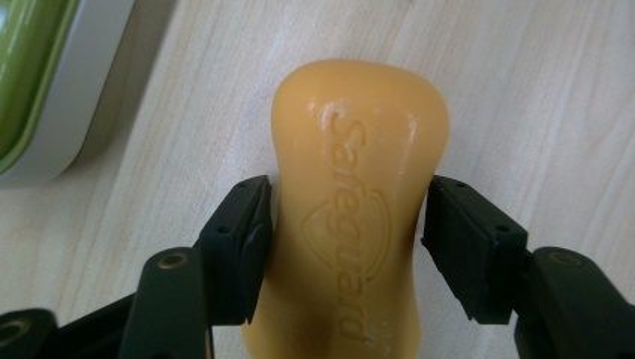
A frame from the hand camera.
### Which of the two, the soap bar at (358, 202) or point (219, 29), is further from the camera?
Point (219, 29)

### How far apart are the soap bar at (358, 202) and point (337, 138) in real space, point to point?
Around 0.016 m

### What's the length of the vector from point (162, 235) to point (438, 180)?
Around 0.091 m

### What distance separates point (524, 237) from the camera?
Around 0.065 m

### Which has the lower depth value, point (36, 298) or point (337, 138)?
Point (337, 138)

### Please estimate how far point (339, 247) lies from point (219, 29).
Around 0.085 m

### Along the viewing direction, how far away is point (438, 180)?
Around 0.092 m

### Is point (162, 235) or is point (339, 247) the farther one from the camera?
Point (162, 235)

